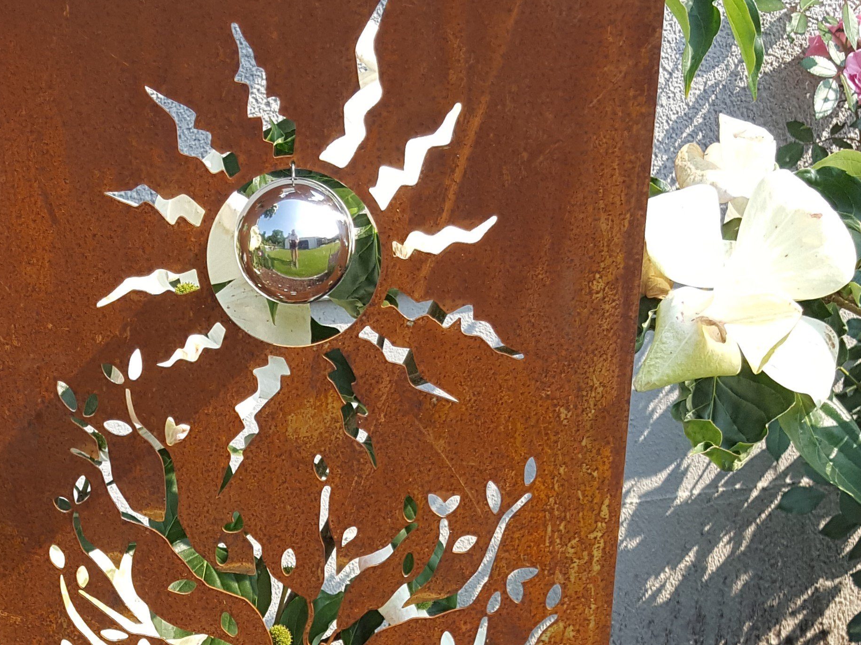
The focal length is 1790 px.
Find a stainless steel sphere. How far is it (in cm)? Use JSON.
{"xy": [295, 240], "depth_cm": 85.3}
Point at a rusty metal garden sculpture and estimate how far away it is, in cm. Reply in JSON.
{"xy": [342, 456], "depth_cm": 96.5}
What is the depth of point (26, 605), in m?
0.98
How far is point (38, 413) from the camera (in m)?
0.94
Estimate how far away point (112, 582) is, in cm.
98.7
